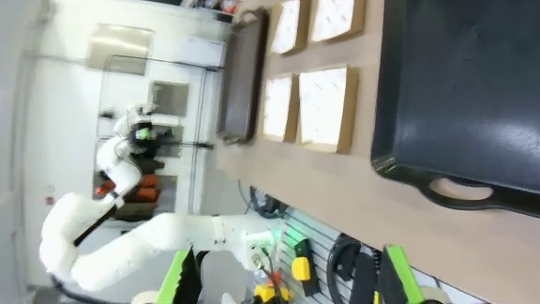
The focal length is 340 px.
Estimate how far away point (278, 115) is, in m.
0.75
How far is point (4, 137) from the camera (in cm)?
259.4
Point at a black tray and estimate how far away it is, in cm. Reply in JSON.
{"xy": [246, 48], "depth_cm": 99.5}
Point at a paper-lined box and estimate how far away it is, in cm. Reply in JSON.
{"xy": [281, 100], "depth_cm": 74.2}
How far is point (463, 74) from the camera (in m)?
0.35
